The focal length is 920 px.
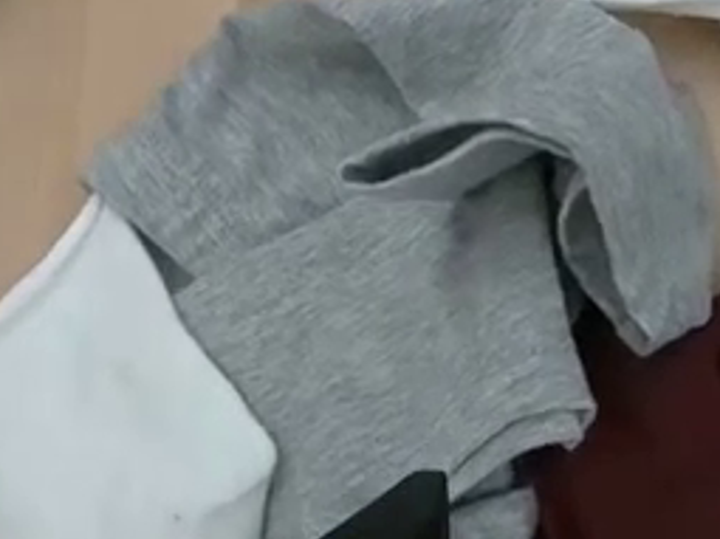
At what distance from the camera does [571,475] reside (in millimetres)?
184

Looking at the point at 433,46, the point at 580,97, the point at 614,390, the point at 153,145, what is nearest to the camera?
the point at 580,97

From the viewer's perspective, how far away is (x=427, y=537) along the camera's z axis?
0.281 ft

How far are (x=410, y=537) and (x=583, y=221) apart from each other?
11.4cm

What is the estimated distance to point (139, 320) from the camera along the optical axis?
0.239m

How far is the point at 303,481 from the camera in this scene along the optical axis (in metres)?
0.210

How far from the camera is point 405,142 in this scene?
17.4 cm

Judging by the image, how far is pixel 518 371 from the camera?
6.99 inches

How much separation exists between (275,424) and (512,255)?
0.071 m

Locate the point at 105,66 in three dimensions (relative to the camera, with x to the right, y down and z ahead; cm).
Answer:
(-6.8, -5.5, 27.2)

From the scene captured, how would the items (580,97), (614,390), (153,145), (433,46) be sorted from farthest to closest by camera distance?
1. (153,145)
2. (433,46)
3. (614,390)
4. (580,97)

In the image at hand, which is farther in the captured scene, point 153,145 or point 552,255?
point 153,145

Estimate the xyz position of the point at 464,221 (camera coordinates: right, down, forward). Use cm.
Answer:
(2.4, -1.1, 20.3)

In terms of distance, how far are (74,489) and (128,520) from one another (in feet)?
0.061

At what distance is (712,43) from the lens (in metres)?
0.228

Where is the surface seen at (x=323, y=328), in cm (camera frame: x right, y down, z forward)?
(-0.8, 1.4, 22.2)

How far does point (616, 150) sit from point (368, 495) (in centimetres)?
9.1

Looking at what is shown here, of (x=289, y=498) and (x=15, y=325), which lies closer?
(x=289, y=498)

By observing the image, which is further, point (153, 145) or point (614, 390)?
point (153, 145)

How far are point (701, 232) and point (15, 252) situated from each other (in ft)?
0.598

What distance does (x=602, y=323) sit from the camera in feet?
0.653

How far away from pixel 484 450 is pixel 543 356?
0.88 inches

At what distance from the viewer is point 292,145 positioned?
0.806 ft
